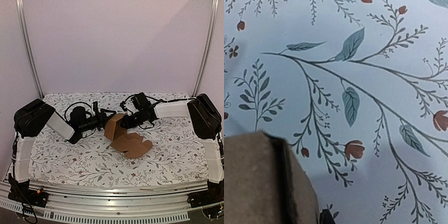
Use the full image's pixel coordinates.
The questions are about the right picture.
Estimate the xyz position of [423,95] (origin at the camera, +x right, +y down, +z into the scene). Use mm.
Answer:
(51, -9, 120)

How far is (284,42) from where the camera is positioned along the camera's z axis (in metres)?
0.154

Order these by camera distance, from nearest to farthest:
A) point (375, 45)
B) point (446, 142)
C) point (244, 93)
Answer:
point (446, 142) < point (375, 45) < point (244, 93)

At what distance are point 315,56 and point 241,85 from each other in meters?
0.063

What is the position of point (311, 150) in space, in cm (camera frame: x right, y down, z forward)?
(-1.5, 2.4, 13.2)

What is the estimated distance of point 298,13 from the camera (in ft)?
0.511

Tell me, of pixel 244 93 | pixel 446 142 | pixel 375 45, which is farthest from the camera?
pixel 244 93

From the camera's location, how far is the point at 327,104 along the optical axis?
0.135m

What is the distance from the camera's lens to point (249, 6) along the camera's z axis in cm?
17.4

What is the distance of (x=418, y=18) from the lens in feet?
0.424

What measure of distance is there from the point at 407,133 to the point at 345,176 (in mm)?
43

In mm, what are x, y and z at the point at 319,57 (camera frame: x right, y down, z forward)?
(-11, -37, 143)

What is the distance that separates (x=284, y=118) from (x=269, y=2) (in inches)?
4.18

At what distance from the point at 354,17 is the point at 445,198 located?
0.420 feet

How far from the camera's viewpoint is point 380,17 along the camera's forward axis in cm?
13.7

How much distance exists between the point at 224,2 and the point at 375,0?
157 mm

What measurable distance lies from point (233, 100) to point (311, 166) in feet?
0.268

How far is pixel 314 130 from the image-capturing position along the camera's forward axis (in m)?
0.134

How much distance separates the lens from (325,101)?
0.445ft

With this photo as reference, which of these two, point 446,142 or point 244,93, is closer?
point 446,142

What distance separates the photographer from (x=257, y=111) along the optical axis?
0.486ft

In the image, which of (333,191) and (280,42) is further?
(280,42)
